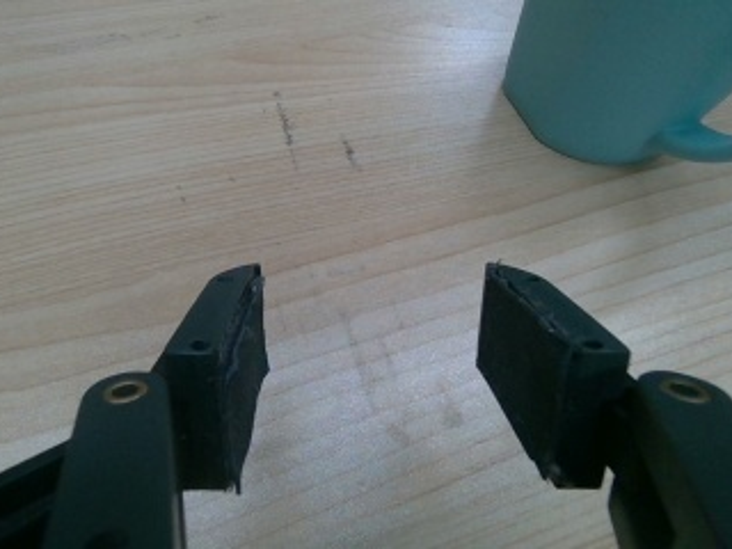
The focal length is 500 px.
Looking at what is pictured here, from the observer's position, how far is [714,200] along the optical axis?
193mm

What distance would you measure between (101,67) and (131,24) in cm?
2.9

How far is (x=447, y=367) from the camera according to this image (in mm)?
151

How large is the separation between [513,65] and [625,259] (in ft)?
0.278

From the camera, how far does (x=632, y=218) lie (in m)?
0.185

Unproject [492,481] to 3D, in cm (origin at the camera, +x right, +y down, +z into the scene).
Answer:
(3.4, 5.6, 13.7)

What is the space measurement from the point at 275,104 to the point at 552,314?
0.490ft

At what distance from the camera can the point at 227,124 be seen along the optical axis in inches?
7.39

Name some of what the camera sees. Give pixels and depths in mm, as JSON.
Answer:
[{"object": "mug", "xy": [639, 74], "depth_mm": 159}]

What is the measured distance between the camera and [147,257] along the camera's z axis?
15.8 centimetres

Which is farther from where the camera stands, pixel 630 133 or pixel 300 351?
pixel 630 133

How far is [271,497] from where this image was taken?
12.8 cm

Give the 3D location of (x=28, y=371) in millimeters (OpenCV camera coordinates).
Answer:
(-99, 29, 136)

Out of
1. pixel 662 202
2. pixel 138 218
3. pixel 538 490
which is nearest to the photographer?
pixel 538 490

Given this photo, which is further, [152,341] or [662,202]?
[662,202]

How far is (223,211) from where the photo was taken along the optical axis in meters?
0.169

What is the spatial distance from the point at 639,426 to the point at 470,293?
96 mm

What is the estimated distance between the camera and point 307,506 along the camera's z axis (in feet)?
0.422
